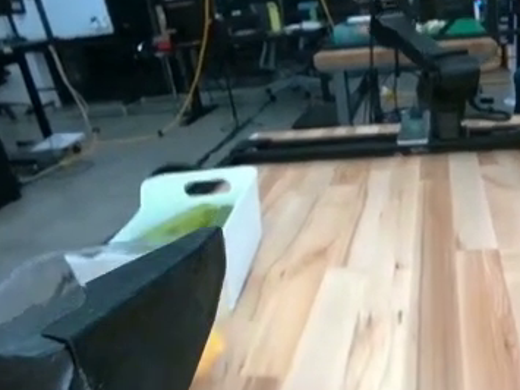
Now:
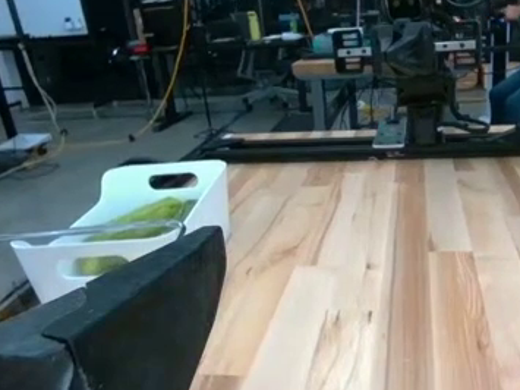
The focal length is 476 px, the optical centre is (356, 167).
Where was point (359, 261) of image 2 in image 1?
[388, 262]
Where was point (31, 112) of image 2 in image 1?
[64, 111]
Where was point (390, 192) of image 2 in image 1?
[416, 190]
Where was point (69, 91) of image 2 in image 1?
[99, 88]
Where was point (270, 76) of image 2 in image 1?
[291, 66]
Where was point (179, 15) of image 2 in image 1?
[200, 10]
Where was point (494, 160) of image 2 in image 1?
[519, 153]
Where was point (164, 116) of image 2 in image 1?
[191, 110]
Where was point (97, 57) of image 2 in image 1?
[123, 54]
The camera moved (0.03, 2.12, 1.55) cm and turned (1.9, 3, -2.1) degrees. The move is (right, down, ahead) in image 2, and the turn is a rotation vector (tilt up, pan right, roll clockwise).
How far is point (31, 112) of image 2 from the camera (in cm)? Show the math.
Match in image 1: (64, 111)
Lens distortion: small
Without the rotation = (64, 111) rotated by (-1.9, -3, 2.1) degrees = (32, 114)
Shift in y = 114 − 112 = 2 px, too small to triangulate
Depth ≈ 468.2 cm
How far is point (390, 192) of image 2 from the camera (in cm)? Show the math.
Match in image 1: (416, 190)
Lens distortion: small
Without the rotation = (416, 190) rotated by (-1.9, -3, 2.1) degrees = (390, 207)
Shift in y = 207 − 192 = 15 px
Pixels from centre = 207 − 167 = 40 px
Depth = (focal length × move down − pixels from centre × move ahead) / shift = (476 × 2.12 − 40 × 1.55) / 15 = (1009.12 − 62) / 15 = 947.12 / 15 = 63.1 cm
